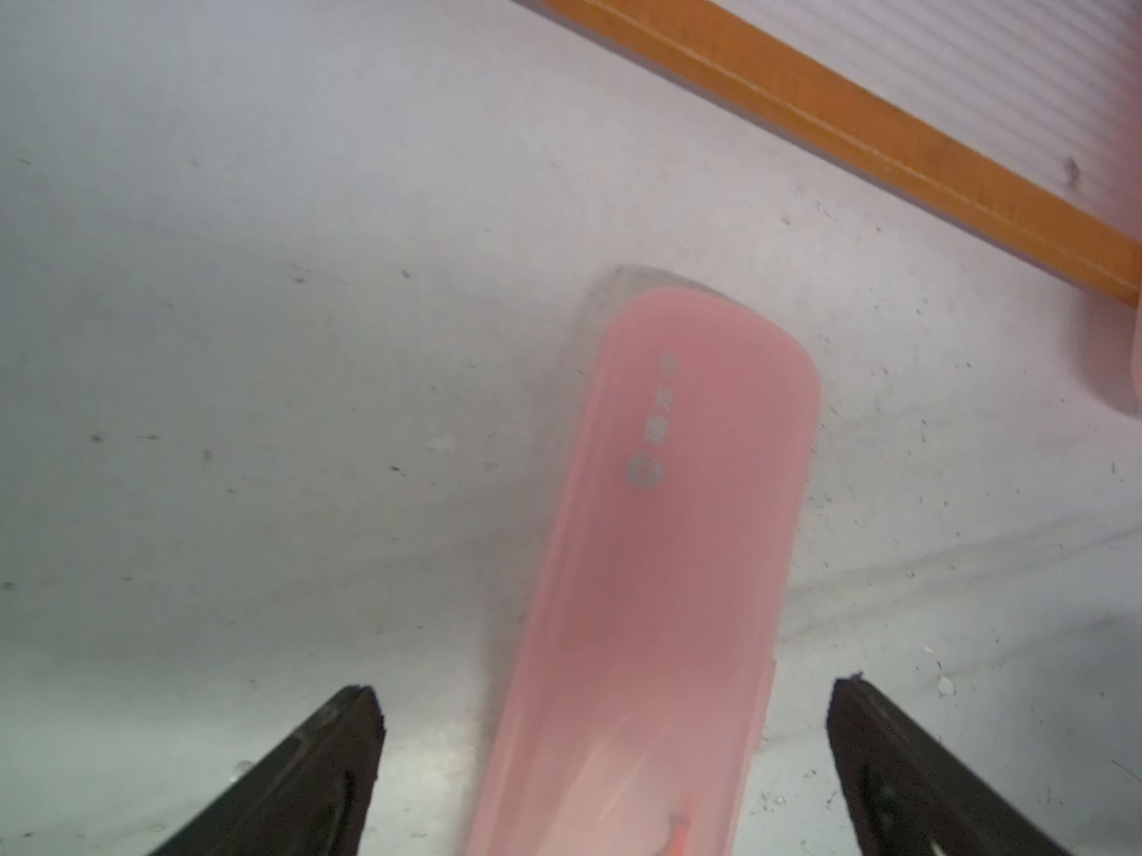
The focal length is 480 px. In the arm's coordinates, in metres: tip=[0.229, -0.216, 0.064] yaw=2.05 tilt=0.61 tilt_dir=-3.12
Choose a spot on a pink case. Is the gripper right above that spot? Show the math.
Pink case: pixel (635, 705)
Spot straight below the gripper: (539, 623)
Offset right in the picture ≈ 0.030 m
Offset up in the picture ≈ -0.026 m
Picture right, in the arm's axes = (cos(yaw), sin(yaw)) = (cos(2.05), sin(2.05)) = (-0.461, 0.887)
Picture up, in the arm's axes = (-sin(yaw), cos(yaw)) = (-0.887, -0.461)
Move = offset right × picture right + offset up × picture up = 0.030 × (-0.461, 0.887) + (-0.026) × (-0.887, -0.461) = (0.009, 0.039) m
Goal = tip + move = (0.229, -0.216) + (0.009, 0.039) = (0.238, -0.177) m
Distance to move = √(0.009² + 0.039²) = 0.040 m
Lined up (within 0.02 m)? 0.040 ≥ 0.02, so no
